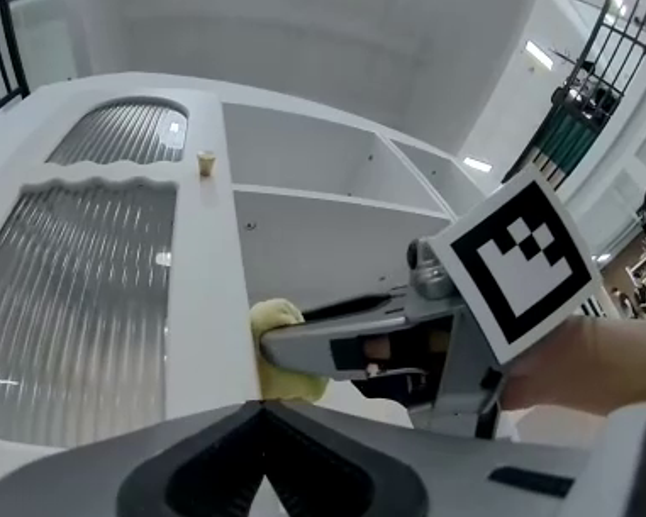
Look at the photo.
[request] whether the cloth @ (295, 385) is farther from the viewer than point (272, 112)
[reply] nope
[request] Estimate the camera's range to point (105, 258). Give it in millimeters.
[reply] approx. 160 millimeters
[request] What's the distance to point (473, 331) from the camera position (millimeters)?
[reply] approx. 110 millimeters
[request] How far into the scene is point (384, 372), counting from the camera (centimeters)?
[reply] approx. 13.7 centimeters
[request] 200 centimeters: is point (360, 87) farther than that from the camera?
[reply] yep
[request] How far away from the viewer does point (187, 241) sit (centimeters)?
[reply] approx. 19.3 centimeters
